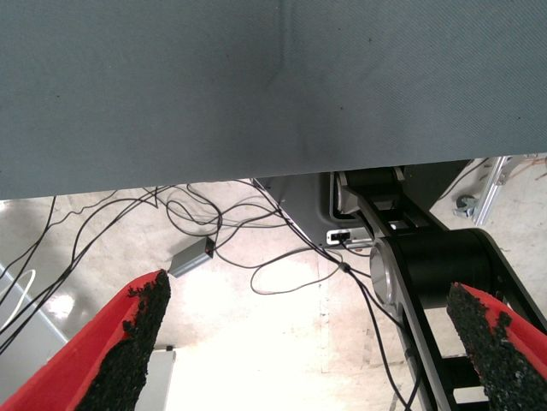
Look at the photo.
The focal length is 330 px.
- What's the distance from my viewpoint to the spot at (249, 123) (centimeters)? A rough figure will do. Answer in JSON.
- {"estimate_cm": 19}
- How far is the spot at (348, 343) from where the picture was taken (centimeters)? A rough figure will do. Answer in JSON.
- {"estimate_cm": 194}
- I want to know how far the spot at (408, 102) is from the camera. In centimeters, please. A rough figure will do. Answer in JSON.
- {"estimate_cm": 19}
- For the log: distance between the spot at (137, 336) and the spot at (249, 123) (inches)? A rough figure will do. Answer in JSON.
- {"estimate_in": 6}
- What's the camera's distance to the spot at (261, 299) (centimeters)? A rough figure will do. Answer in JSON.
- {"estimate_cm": 165}
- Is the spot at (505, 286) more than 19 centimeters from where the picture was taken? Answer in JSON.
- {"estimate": true}
